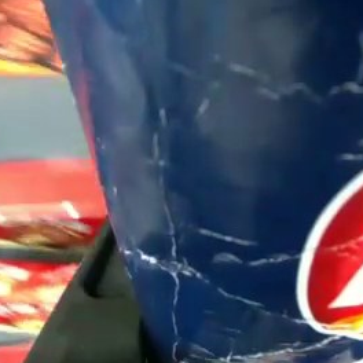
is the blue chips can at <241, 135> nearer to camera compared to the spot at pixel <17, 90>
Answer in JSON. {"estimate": true}
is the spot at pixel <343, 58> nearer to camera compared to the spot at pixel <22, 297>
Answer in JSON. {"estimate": true}
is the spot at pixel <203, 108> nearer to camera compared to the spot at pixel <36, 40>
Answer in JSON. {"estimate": true}
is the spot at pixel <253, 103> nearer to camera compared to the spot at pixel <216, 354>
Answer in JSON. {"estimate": true}
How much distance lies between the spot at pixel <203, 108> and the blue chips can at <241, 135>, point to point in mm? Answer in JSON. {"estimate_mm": 5}
